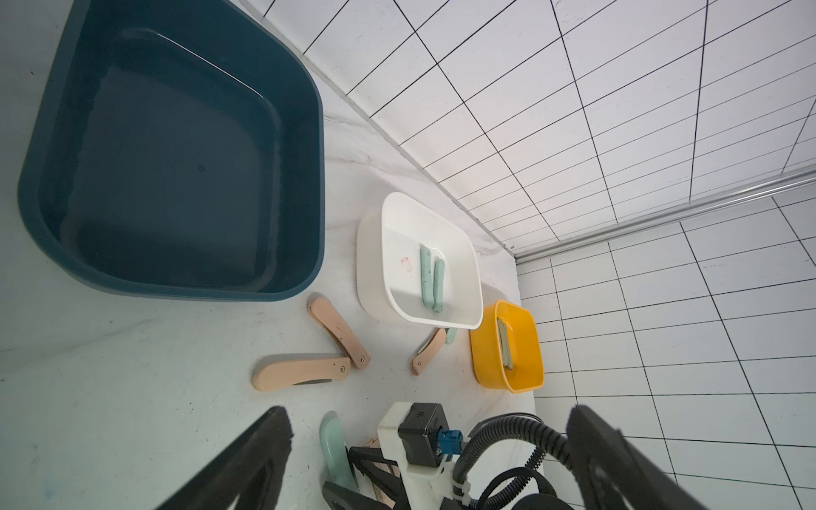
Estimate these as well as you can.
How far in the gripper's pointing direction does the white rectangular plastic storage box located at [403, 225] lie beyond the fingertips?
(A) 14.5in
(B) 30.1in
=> A
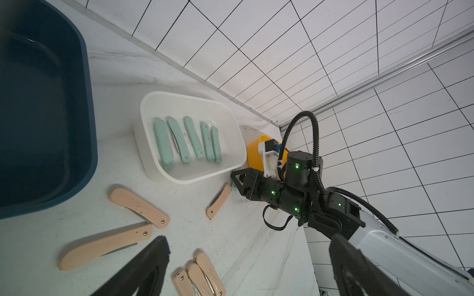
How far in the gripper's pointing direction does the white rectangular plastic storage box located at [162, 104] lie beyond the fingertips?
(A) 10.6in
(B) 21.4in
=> A
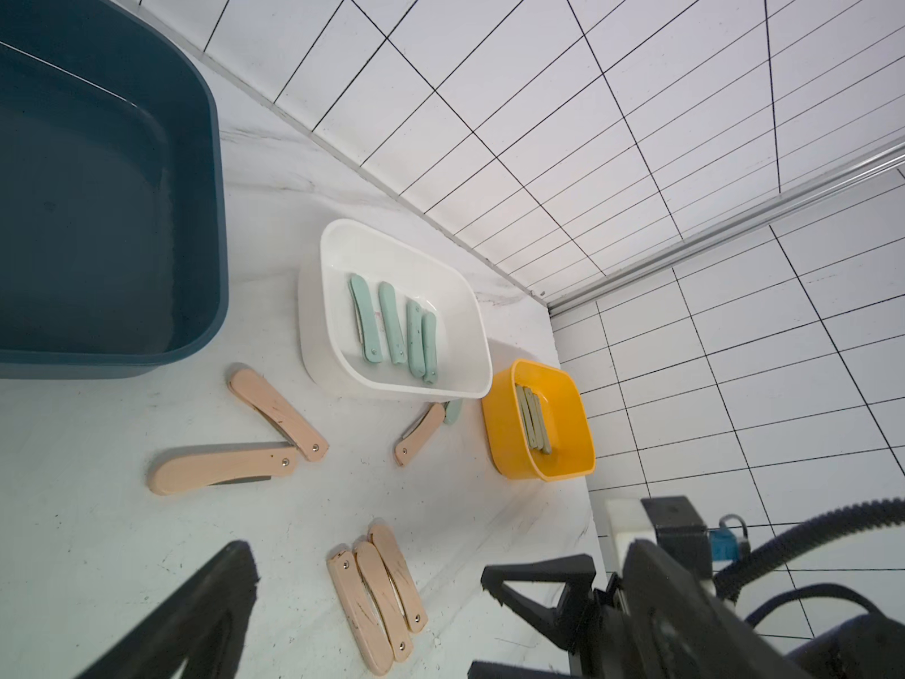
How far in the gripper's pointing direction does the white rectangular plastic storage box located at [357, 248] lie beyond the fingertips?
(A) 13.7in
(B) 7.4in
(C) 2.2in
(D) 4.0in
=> A
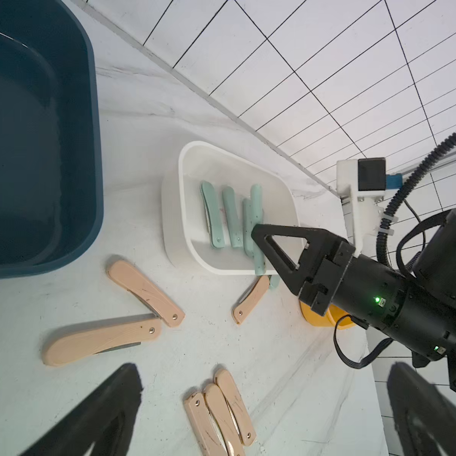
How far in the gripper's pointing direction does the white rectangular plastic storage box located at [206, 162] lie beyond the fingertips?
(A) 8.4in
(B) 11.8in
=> B
